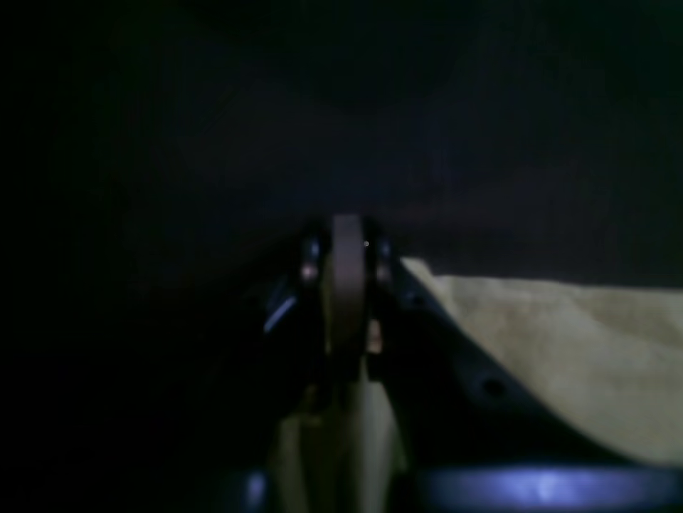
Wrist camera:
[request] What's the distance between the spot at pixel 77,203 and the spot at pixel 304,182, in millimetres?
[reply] 70 millimetres or so.
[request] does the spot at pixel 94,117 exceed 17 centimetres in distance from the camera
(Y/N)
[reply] N
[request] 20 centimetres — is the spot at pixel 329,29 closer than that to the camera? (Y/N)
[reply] Y
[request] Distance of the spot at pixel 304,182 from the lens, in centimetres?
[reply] About 13.0 centimetres.
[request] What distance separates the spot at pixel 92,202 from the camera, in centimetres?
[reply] Looks like 11.8 centimetres.
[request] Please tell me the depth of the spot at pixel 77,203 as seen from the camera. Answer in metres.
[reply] The depth is 0.117 metres.
